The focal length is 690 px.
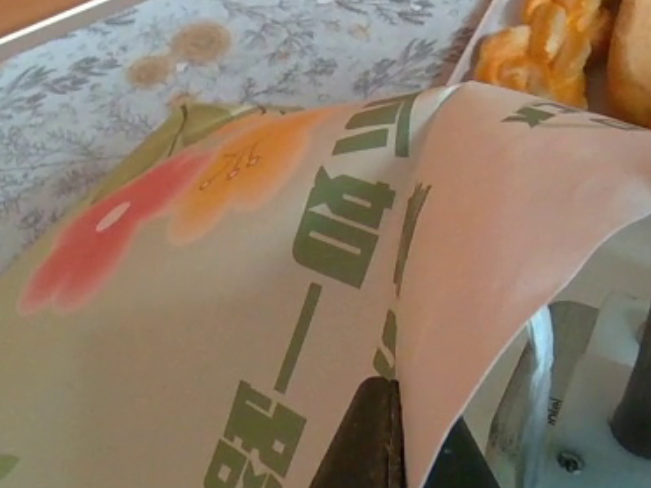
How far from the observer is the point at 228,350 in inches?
6.58

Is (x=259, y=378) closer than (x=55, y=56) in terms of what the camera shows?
Yes

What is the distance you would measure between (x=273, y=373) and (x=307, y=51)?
334mm

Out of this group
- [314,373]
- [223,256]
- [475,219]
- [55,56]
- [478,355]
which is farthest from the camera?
[55,56]

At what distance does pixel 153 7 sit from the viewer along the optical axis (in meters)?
0.482

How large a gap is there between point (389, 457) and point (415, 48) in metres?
0.408

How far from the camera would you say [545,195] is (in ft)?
0.329

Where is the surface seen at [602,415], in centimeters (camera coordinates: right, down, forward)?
(4.2, 2.6, 10.3)

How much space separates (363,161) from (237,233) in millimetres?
39

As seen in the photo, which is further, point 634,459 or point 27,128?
point 27,128

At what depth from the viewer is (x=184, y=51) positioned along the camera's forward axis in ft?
1.503

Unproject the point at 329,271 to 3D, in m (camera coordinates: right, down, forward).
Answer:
(0.001, 0.006, 0.151)

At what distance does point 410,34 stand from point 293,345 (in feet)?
1.139

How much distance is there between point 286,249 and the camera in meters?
0.162

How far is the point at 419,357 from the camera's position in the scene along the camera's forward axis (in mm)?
92

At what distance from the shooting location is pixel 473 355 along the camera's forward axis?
8.6cm

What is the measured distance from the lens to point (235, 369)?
0.540 feet

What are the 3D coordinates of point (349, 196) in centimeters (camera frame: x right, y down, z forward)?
(0.6, -1.1, 15.4)

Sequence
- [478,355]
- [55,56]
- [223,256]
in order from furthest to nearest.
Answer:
[55,56] → [223,256] → [478,355]

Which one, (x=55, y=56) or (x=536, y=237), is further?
(x=55, y=56)

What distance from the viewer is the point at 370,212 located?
0.149m

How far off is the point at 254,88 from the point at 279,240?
0.294 m

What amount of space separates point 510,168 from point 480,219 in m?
0.011
